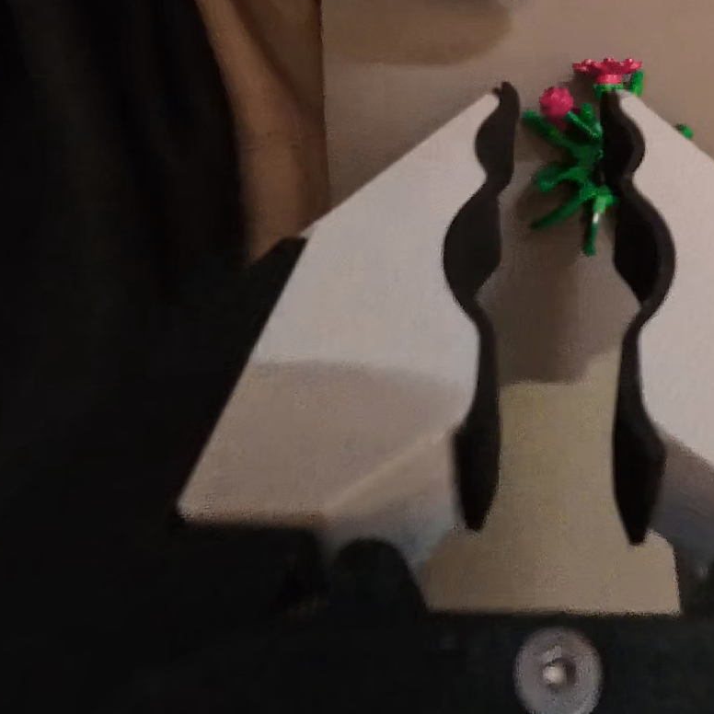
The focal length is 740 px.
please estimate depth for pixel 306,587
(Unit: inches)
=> 2.8
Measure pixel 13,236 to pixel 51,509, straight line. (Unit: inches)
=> 4.3
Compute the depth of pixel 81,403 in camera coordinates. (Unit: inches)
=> 7.5
